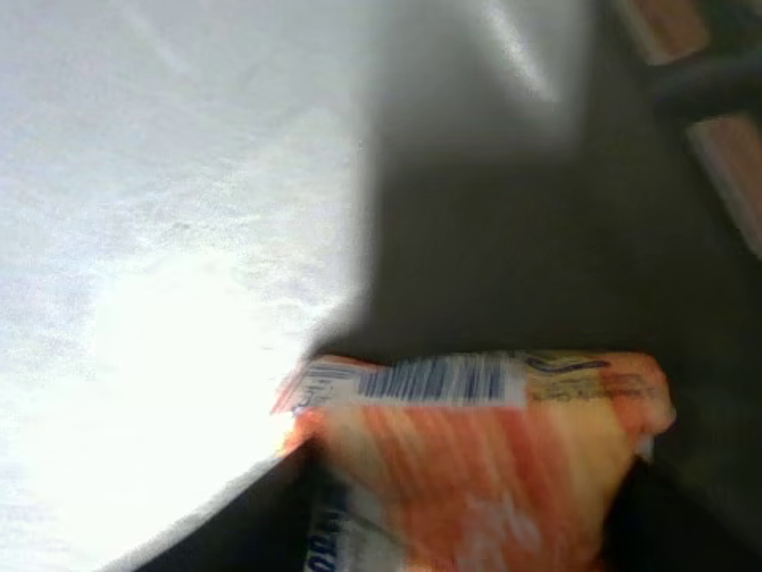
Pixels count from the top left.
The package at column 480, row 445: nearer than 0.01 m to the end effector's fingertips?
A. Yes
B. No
B

